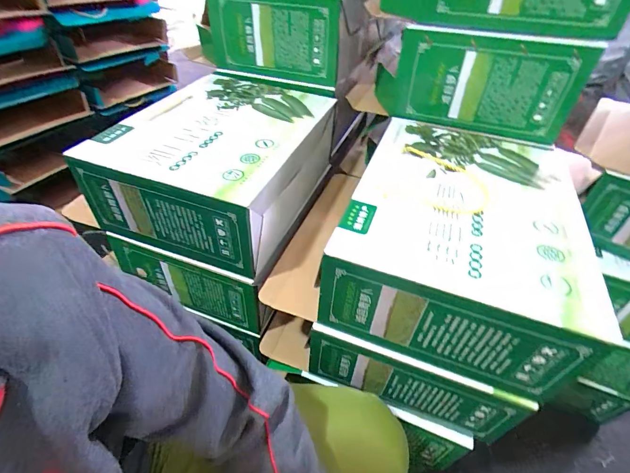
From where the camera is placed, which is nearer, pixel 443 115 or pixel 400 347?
pixel 400 347

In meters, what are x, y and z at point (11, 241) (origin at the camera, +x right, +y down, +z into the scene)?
(-0.138, 0.002, 0.152)

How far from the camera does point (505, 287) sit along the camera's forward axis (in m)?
0.320

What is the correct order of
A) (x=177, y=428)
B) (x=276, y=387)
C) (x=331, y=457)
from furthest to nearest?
(x=331, y=457)
(x=276, y=387)
(x=177, y=428)

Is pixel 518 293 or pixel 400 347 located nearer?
pixel 518 293

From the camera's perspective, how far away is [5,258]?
0.486 ft

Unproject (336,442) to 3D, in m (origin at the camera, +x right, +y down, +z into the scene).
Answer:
(0.024, 0.227, 0.369)

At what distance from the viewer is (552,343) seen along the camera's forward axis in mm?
306

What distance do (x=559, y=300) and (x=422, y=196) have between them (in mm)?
178

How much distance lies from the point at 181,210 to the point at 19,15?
937 millimetres

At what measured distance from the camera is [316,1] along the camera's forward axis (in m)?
0.550

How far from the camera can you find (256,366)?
0.296 meters

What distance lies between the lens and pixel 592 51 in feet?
1.446

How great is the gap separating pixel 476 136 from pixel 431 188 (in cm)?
19.0

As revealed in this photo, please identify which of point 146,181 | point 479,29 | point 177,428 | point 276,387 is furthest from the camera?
point 479,29

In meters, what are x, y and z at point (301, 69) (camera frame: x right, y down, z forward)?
(-0.026, -0.317, 0.636)

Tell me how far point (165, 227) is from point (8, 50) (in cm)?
97.1

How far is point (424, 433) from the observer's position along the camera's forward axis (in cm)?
49.3

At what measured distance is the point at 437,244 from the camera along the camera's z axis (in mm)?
357

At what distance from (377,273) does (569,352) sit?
0.187m

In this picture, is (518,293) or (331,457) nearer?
(518,293)

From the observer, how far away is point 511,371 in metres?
0.352

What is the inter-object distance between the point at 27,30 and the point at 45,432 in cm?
120.3
